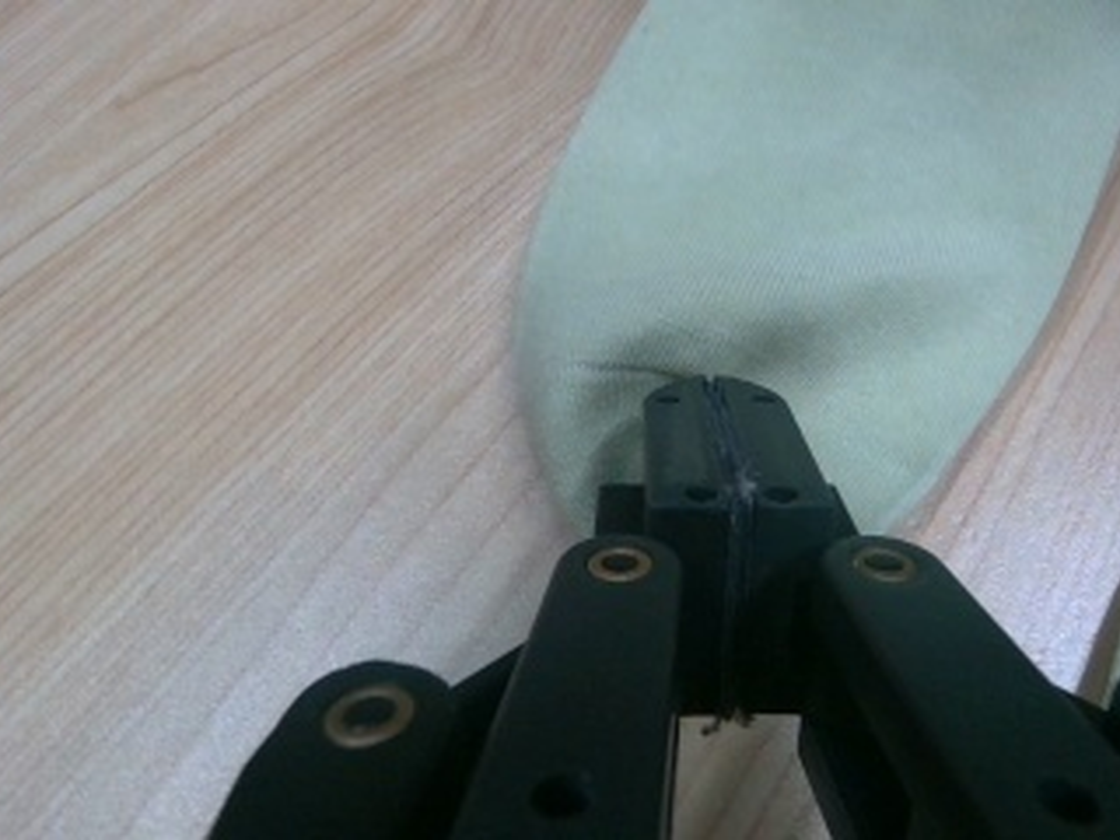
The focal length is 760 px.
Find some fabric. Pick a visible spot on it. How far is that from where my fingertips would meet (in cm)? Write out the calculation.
Where the fingertips would meet: at (706, 463), depth ~ 11.2 cm
Fabric: at (820, 201), depth ~ 11.7 cm
Ahead = object depth - fingertip depth = 11.7 - 11.2 = 0.5 cm
Right of the fingertips ~ 1.8 cm
Down from the fingertips ~ -4.0 cm
Distance = sqrt(ahead**2 + right**2 + down**2) = sqrt(0.5**2 + 1.8**2 + (-4.0)**2) = 4.4 cm
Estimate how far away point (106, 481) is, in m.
0.116
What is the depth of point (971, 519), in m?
0.109
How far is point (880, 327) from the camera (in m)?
0.104
